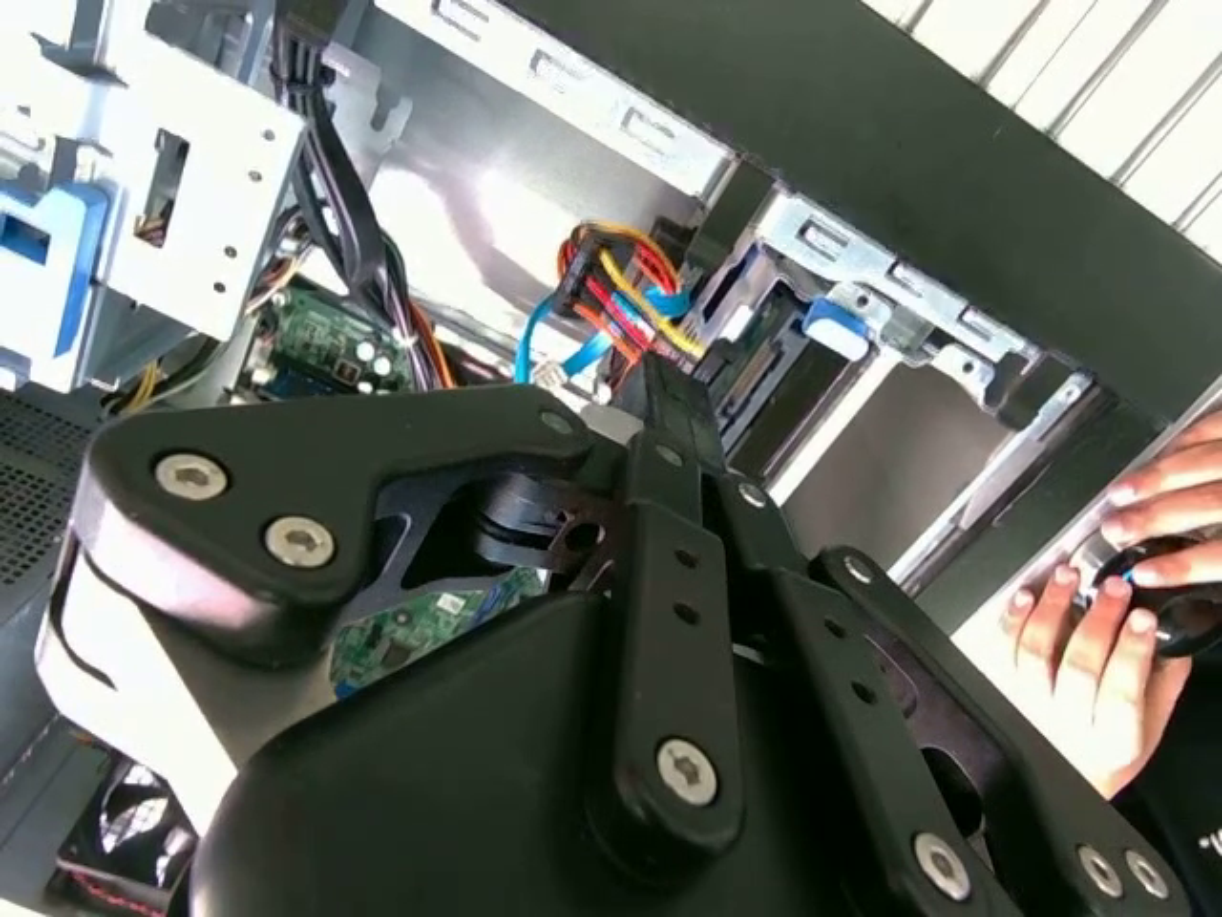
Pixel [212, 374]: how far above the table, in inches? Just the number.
0.7
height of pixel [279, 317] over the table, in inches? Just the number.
0.8
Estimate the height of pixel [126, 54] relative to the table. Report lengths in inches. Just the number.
6.4
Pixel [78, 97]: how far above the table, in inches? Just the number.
6.7
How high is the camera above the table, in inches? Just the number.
13.5
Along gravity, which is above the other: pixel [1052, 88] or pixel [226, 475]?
pixel [226, 475]
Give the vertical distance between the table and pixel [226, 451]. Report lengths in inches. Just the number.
10.9
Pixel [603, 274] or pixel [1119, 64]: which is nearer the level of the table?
pixel [1119, 64]
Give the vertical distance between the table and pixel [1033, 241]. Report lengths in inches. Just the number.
6.7
